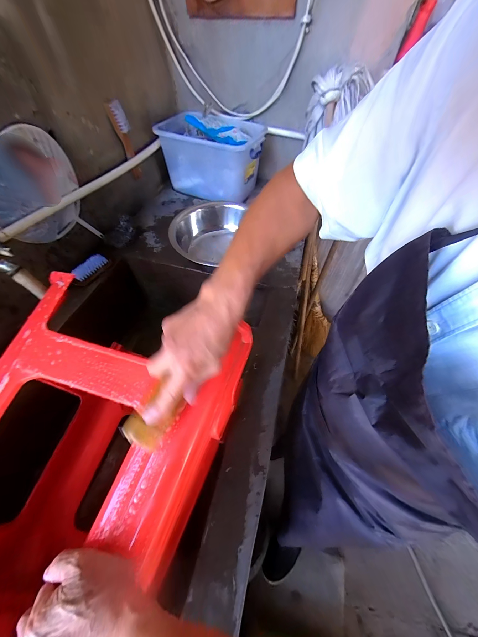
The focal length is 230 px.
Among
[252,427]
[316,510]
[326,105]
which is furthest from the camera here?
[326,105]

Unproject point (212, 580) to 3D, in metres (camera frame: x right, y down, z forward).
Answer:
(-0.037, 0.370, 0.328)

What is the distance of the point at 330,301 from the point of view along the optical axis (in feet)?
4.67

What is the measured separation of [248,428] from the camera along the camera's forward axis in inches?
17.13

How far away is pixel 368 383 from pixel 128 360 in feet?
1.01

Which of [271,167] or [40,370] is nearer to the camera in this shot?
[40,370]

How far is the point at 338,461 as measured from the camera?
1.304ft

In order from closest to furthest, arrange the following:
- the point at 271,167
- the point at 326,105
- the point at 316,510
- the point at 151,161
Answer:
the point at 316,510 → the point at 326,105 → the point at 151,161 → the point at 271,167

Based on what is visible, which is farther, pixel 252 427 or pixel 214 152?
pixel 214 152

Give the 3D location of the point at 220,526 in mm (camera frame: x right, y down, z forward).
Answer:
(-29, 321, 359)

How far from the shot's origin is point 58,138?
533 mm

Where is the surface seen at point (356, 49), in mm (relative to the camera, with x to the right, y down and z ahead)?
(349, -799, 691)

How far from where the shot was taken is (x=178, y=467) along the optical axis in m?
0.30

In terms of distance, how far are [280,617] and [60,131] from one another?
5.018ft

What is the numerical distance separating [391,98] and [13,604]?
85.3cm

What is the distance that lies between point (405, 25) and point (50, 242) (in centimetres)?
111.4

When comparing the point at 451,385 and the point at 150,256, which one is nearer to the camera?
the point at 451,385

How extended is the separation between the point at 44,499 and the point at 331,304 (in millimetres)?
1441

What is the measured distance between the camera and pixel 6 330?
1.699 feet

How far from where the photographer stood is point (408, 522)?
13.39 inches

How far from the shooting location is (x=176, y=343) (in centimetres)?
26.3

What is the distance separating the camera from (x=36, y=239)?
20.95 inches

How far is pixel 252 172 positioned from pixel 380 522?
996 millimetres
